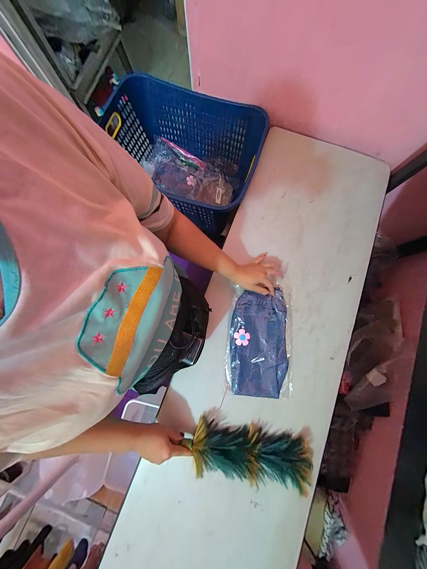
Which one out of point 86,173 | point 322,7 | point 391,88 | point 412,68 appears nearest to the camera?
point 86,173

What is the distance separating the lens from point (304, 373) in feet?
1.691

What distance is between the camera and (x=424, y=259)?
77.2 centimetres

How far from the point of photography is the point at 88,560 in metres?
0.846

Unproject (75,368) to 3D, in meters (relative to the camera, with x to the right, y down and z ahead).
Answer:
(-0.135, 0.082, 0.177)

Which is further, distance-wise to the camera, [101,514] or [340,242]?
[101,514]

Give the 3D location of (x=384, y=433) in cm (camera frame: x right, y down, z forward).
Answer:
(73.1, 63.6, 76.9)

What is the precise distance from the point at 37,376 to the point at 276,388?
51.2 cm

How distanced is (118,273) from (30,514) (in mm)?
1906

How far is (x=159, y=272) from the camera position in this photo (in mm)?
226

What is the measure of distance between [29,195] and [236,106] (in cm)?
78.7

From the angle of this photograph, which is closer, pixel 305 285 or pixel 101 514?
pixel 305 285

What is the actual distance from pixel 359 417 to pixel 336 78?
125.9 cm

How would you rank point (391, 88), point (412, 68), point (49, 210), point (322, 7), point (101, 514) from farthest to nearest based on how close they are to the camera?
point (101, 514)
point (391, 88)
point (412, 68)
point (322, 7)
point (49, 210)

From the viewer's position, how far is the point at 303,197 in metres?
0.602

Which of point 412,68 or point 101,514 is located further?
point 101,514

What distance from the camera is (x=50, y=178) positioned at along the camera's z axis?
0.517 feet

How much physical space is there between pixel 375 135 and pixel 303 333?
2.389 ft

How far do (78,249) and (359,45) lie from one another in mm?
693

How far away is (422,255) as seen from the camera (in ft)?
2.534

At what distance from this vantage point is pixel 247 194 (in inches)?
22.92

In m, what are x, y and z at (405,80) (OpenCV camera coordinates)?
(0.498, -0.529, 0.468)

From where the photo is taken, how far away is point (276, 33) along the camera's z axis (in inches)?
15.39
